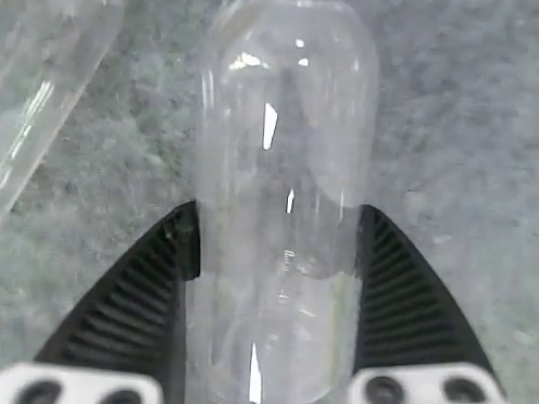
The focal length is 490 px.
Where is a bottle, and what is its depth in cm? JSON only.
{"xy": [290, 67], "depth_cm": 14.8}
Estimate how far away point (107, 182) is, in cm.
16.7
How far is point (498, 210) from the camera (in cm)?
18.8
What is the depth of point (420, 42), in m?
0.171
